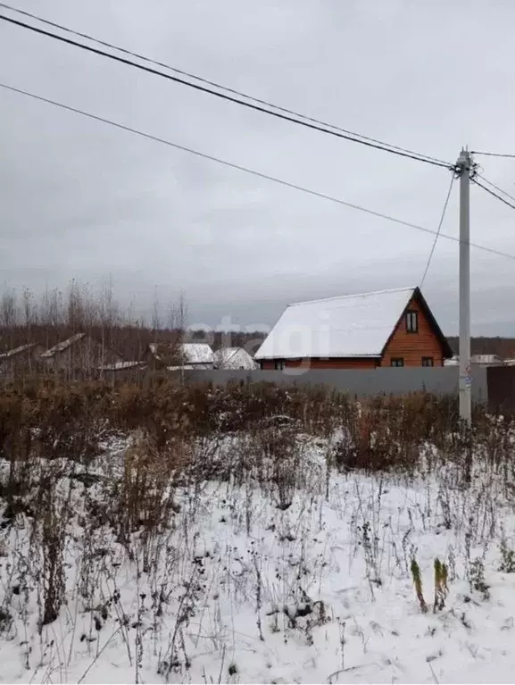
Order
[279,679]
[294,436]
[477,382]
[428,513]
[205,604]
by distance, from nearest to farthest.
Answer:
[279,679]
[205,604]
[428,513]
[294,436]
[477,382]

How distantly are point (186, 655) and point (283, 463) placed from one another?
2915 millimetres

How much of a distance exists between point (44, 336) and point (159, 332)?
6425 millimetres

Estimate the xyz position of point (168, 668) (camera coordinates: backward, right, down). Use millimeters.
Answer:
(-2383, -459, 1674)

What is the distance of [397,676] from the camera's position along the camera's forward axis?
231 centimetres

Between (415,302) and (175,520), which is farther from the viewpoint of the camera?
(415,302)

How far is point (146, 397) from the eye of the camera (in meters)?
6.84

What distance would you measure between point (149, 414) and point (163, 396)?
0.49 metres

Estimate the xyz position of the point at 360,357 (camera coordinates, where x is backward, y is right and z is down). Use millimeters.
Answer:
(-21031, 4656, 688)

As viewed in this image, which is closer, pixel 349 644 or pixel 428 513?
pixel 349 644

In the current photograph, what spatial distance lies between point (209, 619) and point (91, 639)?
2.19ft

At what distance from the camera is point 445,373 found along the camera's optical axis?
51.3ft

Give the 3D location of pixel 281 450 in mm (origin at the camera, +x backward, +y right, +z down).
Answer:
(-5742, 298, 1337)

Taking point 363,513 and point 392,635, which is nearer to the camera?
point 392,635

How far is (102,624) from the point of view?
8.83ft

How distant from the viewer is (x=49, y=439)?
477cm

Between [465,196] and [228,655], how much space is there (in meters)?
5.99

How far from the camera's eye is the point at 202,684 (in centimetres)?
230

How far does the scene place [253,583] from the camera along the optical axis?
3.16 metres

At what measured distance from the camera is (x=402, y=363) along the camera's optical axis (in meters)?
21.7

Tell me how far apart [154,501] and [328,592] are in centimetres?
148

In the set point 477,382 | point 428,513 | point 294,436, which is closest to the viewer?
point 428,513

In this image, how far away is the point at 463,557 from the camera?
3.59m
